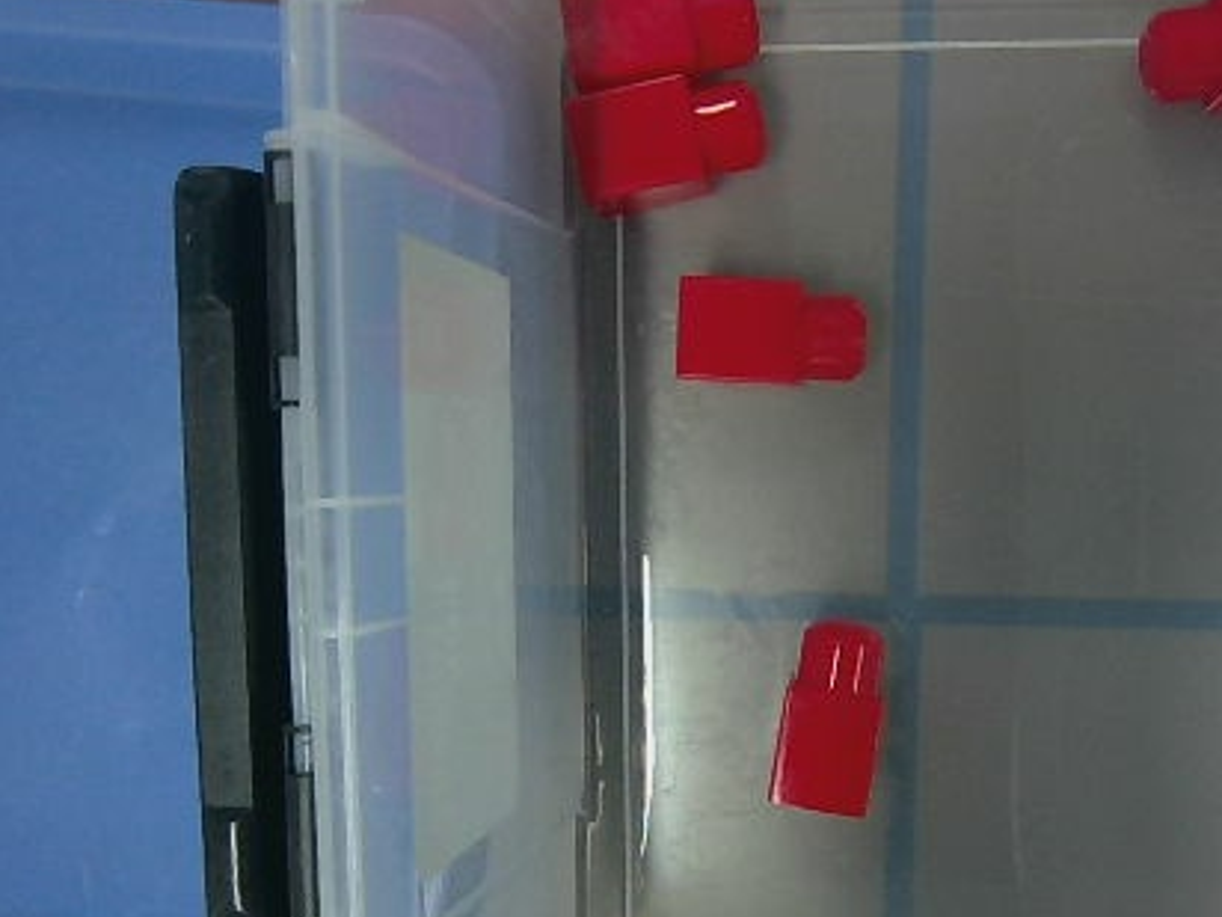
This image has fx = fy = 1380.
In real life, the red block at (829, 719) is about 5.8 cm long.
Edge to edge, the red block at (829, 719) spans 2.9 cm.
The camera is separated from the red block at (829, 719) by 41.6 cm.
